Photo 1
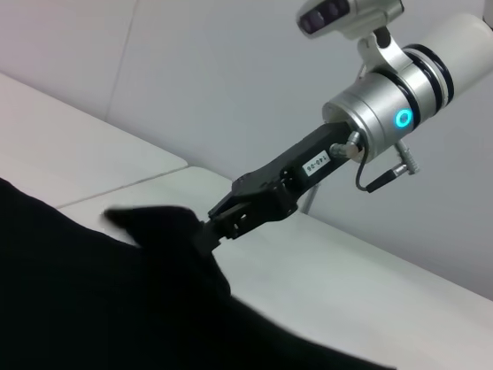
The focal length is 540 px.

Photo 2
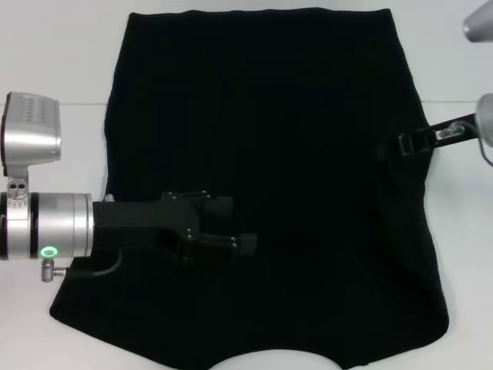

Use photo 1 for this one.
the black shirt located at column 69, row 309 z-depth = 404 millimetres
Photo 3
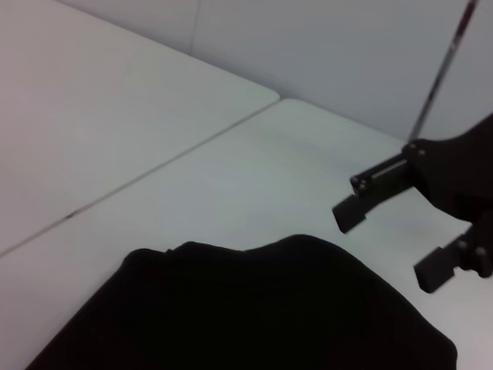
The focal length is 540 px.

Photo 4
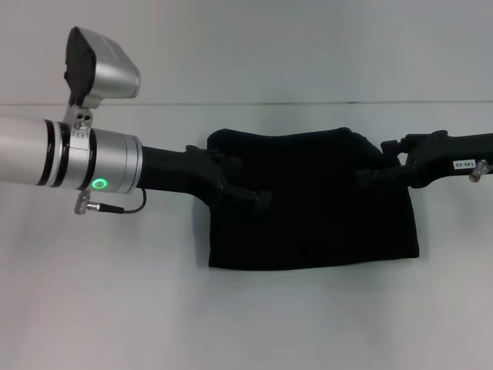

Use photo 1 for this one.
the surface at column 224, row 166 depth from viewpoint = 900 millimetres
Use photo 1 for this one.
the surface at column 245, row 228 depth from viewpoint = 445 millimetres
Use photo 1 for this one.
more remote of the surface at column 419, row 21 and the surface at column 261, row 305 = the surface at column 419, row 21
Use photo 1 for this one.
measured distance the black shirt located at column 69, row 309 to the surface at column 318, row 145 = 230 millimetres
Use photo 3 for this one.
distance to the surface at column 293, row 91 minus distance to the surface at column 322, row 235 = 331 millimetres
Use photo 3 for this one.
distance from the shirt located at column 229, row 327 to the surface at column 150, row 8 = 674 millimetres
